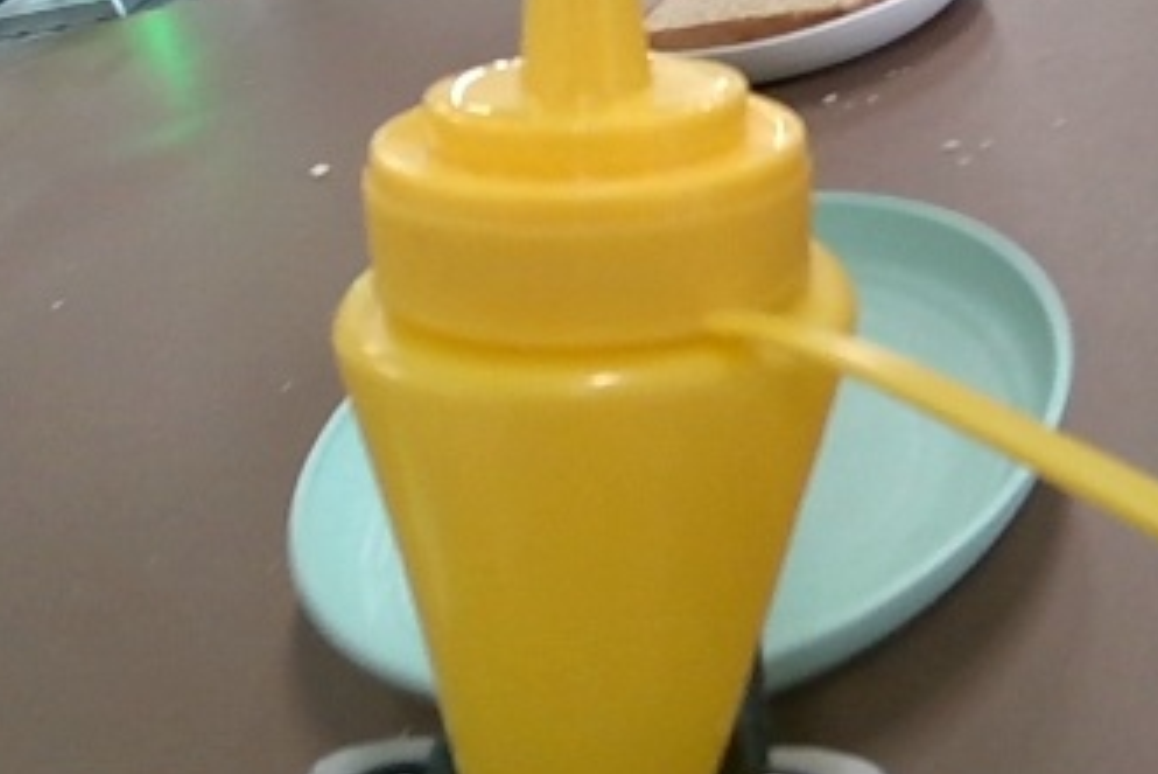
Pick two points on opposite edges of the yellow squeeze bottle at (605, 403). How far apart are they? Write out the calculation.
True span ≈ 3.7 cm
Opposite edges: (338, 333), (811, 457)
Apparent span = √((811 − 338)² + (457 − 333)²) = 489 px
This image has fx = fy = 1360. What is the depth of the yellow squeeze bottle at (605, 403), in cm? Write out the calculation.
Distance = focal length × true span ÷ apparent span = 1360 × 3.7 ÷ 489 = 10.3 cm
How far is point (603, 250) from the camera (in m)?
0.09
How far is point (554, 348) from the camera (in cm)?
9.5
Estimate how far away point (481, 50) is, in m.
0.72
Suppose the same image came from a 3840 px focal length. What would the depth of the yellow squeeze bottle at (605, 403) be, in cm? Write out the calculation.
Distance = focal length × true span ÷ apparent span = 3840 × 3.7 ÷ 489 = 29.1 cm
